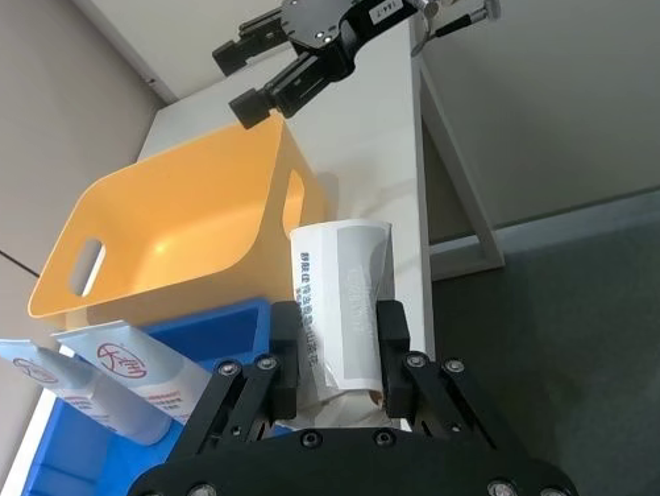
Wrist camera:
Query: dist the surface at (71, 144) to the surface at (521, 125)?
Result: 726 millimetres
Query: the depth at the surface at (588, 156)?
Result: 925 millimetres
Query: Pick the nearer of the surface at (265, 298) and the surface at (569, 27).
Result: the surface at (265, 298)
